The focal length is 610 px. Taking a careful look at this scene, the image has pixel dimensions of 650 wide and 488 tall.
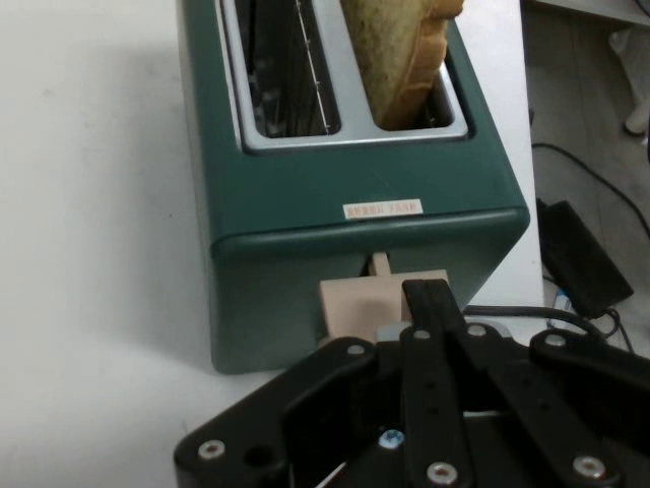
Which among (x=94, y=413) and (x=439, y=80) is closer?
(x=439, y=80)

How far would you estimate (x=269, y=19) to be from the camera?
35.4cm

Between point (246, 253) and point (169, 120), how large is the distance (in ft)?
0.821

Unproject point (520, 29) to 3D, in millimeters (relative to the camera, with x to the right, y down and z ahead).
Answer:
(168, -184, 535)

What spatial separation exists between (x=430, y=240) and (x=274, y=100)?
0.168 m

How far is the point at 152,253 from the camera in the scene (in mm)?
387

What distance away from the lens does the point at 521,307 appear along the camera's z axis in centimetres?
40.4

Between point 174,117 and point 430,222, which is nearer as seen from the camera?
point 430,222

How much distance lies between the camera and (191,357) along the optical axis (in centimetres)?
35.9

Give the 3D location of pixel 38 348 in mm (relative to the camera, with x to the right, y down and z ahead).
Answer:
(-162, 59, 350)

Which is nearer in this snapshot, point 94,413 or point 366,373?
point 366,373

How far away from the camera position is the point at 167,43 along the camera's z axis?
0.474 meters

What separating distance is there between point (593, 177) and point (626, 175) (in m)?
0.073

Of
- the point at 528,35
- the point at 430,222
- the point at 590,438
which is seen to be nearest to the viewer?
the point at 590,438

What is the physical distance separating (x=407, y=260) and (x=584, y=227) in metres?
0.947

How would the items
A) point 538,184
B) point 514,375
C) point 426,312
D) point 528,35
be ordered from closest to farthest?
point 514,375 < point 426,312 < point 538,184 < point 528,35

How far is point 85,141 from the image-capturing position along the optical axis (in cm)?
42.0

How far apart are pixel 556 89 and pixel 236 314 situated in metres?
1.220

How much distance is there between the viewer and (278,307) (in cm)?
26.6

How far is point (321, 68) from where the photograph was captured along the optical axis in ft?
0.885

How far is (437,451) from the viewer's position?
3.91 inches

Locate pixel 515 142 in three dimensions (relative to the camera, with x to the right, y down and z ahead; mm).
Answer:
(146, -77, 475)

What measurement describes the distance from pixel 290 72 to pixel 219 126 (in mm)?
117
